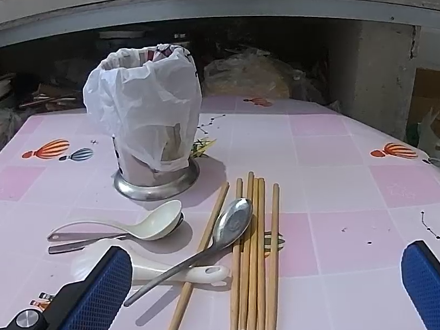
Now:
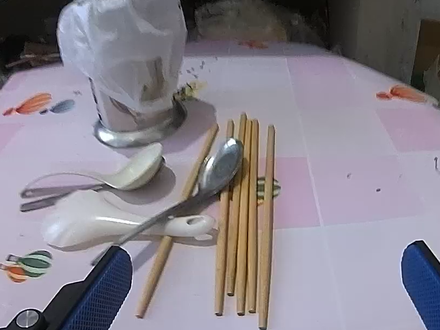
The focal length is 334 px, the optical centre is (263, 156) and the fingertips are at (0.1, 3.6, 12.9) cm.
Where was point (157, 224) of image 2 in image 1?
[179, 272]
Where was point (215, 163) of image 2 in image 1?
[228, 219]
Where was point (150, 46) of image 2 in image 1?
[170, 113]
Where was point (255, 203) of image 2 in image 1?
[263, 255]
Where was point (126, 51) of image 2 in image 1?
[149, 117]
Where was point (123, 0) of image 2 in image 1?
[147, 70]
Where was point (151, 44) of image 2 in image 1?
[171, 111]
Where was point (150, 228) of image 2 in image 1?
[173, 276]
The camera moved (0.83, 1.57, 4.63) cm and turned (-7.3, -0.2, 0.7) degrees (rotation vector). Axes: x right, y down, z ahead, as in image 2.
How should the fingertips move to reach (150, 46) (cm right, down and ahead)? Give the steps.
Match in image 1: (170, 113)
Lens distortion: too large to triangulate
Depth by eye ≈ 29.5 cm
Right of the camera ≈ -10.9 cm
Down from the camera ≈ -10.5 cm
Offset = (right, down, depth) - fingertips = (-10.9, -10.5, 29.5) - (0.1, 3.6, 12.9) = (-11.0, -14.1, 16.6) cm
Between the fingers? no
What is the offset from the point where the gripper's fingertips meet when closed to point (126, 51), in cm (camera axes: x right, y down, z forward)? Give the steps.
Match in image 1: (149, 117)
Lens distortion: too large to triangulate
Depth by eye ≈ 28.2 cm
Right of the camera ≈ -12.9 cm
Down from the camera ≈ -9.8 cm
Offset = (right, down, depth) - fingertips = (-12.9, -9.8, 28.2) - (0.1, 3.6, 12.9) = (-13.0, -13.4, 15.3) cm
Between the fingers? no
